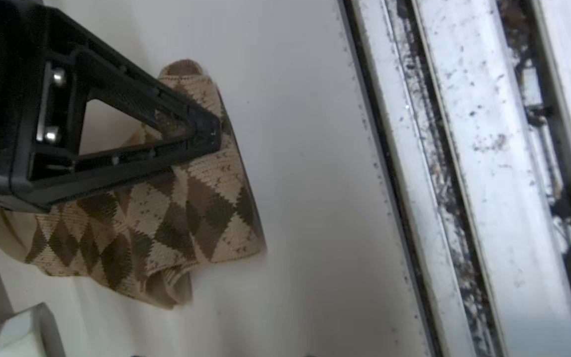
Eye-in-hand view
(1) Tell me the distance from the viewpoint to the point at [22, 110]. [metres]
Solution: about 0.096 m
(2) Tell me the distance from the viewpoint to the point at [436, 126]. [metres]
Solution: about 0.134 m
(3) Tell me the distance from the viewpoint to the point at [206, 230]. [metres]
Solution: about 0.152 m
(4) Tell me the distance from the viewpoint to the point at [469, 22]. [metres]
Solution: about 0.127 m
